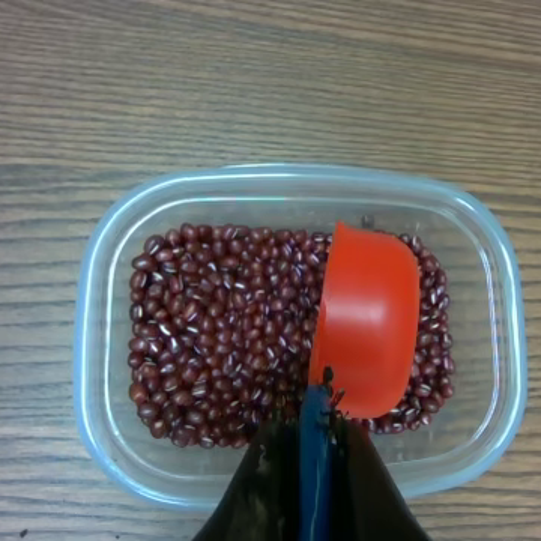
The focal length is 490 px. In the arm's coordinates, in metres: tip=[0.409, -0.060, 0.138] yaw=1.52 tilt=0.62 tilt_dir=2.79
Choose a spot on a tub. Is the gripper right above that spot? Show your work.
Tub: at (92, 325)
Where the gripper would land: (327, 447)
Error right in the picture: about -0.063 m
Error up in the picture: about 0.025 m
Picture right, in the arm's axes = (cos(yaw), sin(yaw)) = (cos(1.52), sin(1.52)) = (0.051, 0.999)
Picture up, in the arm's axes = (-sin(yaw), cos(yaw)) = (-0.999, 0.051)
Move = error right * picture right + error up * picture up = -0.063 * (0.051, 0.999) + 0.025 * (-0.999, 0.051) = (-0.028, -0.062) m
Goal = tip + move = (0.409, -0.060) + (-0.028, -0.062) = (0.381, -0.122) m
Length of the move = sqrt((-0.028)^2 + (-0.062)^2) = 0.068 m
Lined up (within 0.02 m)? 0.068 >= 0.02, so no
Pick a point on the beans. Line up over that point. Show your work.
Beans: at (220, 346)
Where the gripper would land: (327, 447)
Error right in the picture: about -0.023 m
Error up in the picture: about 0.019 m
Picture right, in the arm's axes = (cos(yaw), sin(yaw)) = (cos(1.52), sin(1.52)) = (0.051, 0.999)
Picture up, in the arm's axes = (-sin(yaw), cos(yaw)) = (-0.999, 0.051)
Move = error right * picture right + error up * picture up = -0.023 * (0.051, 0.999) + 0.019 * (-0.999, 0.051) = (-0.020, -0.022) m
Goal = tip + move = (0.409, -0.060) + (-0.020, -0.022) = (0.389, -0.082) m
Length of the move = sqrt((-0.020)^2 + (-0.022)^2) = 0.030 m
Lined up before the move (within 0.02 m)? 0.030 >= 0.02, so no
